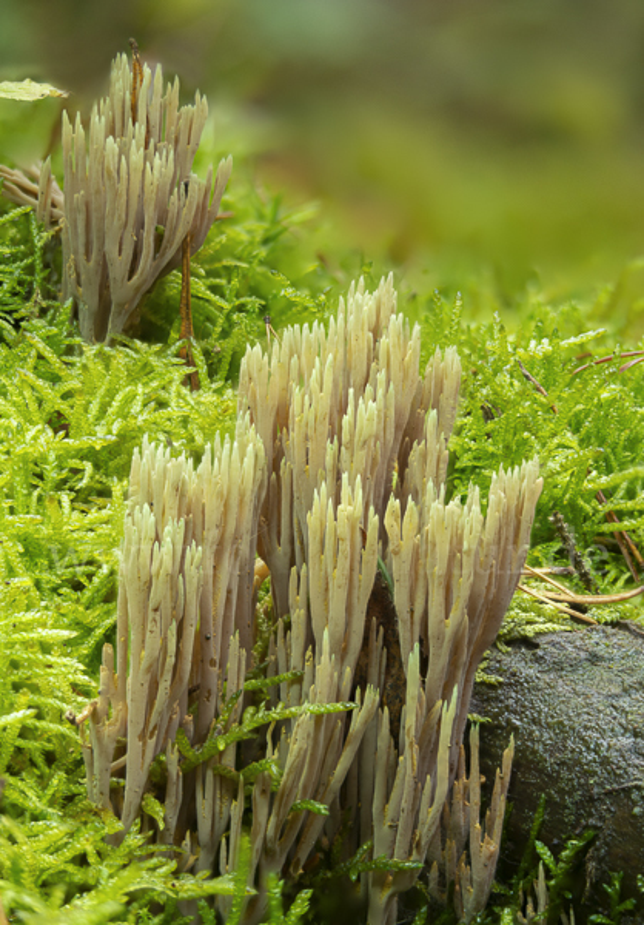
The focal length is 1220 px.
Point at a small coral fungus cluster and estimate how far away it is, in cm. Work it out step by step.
Position in the image: (327, 626)
Edges: (258, 918), (359, 284)
Apparent size = sqrt((359 - 258)**2 + (918 - 284)**2) = 642 px
True size ~ 8.0 cm
Distance = focal length * true size / apparent size = 1220 * 8.0 / 642 = 15.2 cm
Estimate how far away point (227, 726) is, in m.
0.15
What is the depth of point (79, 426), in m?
0.21
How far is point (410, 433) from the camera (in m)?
0.17
